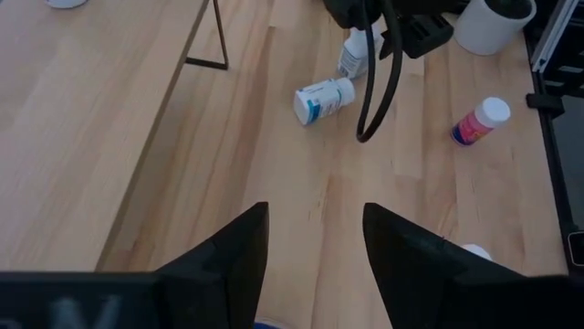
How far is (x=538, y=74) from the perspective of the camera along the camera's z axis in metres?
0.521

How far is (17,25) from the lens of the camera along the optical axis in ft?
0.951

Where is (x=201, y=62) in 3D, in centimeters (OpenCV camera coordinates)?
(-14.9, -16.8, 47.1)

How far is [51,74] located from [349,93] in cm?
34.1

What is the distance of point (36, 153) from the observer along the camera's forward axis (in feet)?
0.804

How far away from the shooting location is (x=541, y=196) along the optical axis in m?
0.431

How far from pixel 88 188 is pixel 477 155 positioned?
0.496m

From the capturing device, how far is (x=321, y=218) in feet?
1.291

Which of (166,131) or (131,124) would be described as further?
(166,131)

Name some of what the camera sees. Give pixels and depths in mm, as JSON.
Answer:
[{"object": "pink bottle", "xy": [479, 122], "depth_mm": 401}]

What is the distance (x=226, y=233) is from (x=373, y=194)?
359mm

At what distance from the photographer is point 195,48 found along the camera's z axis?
482mm

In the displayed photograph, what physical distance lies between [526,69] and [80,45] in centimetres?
67.0

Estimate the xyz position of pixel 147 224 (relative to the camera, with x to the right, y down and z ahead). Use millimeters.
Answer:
(-186, 72, 373)

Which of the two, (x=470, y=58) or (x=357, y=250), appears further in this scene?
(x=470, y=58)

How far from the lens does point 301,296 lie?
0.356 metres

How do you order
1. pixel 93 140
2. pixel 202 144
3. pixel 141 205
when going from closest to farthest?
1. pixel 93 140
2. pixel 141 205
3. pixel 202 144

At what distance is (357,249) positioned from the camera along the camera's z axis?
0.383 metres
